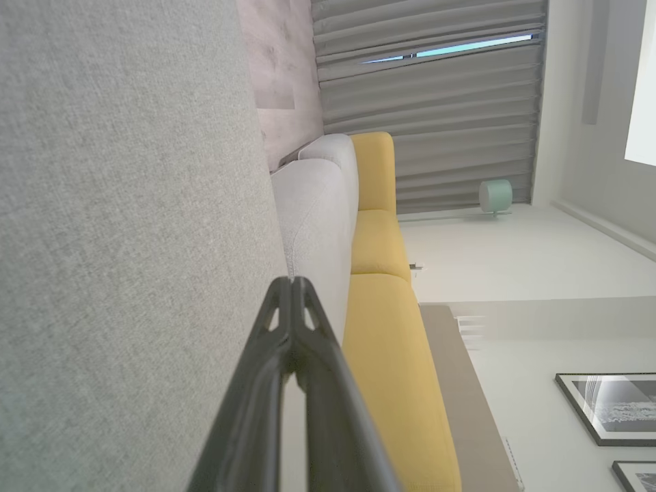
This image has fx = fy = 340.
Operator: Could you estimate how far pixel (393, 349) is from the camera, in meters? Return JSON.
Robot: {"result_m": 1.190}
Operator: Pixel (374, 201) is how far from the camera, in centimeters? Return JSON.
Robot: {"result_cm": 282.4}
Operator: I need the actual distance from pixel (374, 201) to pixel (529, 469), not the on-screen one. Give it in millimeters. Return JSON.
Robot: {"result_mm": 1994}
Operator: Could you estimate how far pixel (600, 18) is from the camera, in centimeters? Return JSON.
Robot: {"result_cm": 280.9}
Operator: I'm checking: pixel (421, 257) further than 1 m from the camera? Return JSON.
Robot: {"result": true}
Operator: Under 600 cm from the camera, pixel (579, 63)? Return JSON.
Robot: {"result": true}
